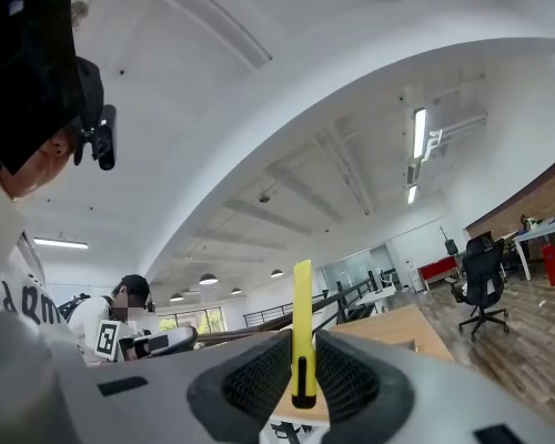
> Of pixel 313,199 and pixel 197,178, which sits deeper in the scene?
pixel 313,199
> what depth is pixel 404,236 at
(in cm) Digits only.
471
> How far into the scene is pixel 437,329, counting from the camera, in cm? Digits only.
141
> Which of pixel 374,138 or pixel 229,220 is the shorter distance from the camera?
pixel 374,138
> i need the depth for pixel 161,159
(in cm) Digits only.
261
